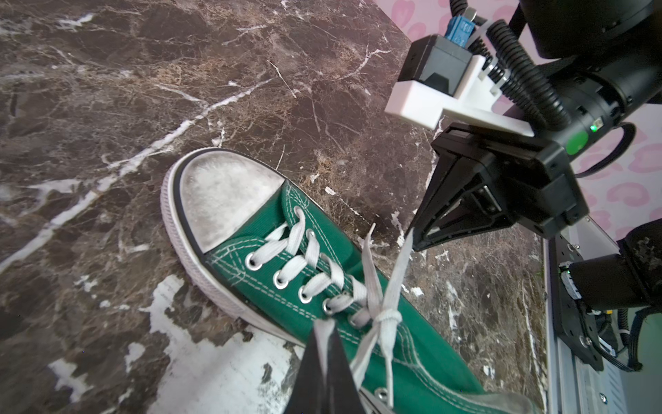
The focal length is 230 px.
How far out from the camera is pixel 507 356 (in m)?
0.236

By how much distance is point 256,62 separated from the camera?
25.7cm

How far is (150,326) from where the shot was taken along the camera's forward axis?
4.98 inches

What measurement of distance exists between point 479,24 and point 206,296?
235 mm

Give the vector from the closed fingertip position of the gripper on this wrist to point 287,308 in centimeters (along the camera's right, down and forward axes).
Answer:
(-1.8, 0.1, 3.1)

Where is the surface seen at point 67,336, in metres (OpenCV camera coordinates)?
(-0.123, 0.059, 0.112)

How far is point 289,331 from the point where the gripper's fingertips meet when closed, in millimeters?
40

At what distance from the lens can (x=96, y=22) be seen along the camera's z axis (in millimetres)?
191

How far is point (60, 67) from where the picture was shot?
0.536 ft

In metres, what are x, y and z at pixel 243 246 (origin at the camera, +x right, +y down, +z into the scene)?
(-0.042, 0.020, 0.125)

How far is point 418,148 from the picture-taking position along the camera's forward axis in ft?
1.091

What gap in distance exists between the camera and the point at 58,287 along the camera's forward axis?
117 mm

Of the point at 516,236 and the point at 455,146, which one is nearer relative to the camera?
the point at 455,146

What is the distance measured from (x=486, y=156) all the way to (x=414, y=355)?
13.3 centimetres

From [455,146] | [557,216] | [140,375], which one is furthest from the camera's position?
[455,146]

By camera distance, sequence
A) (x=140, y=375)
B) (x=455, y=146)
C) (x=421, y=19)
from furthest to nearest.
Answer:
(x=421, y=19) → (x=455, y=146) → (x=140, y=375)

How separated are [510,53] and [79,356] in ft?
0.891

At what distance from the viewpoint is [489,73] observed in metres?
0.157

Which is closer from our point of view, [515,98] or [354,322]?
[354,322]

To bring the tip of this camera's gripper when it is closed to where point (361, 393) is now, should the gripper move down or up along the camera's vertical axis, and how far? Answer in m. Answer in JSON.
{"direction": "down", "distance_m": 0.045}

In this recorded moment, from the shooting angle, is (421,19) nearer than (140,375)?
No

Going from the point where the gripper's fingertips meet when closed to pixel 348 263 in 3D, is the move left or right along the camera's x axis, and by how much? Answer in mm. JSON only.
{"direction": "right", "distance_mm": 20}

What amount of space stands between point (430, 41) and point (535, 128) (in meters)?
0.091

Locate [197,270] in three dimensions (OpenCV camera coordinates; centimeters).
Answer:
(-6.7, 3.2, 12.6)

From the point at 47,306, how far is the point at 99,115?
0.386ft

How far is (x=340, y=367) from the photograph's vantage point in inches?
2.77

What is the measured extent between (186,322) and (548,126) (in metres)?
0.243
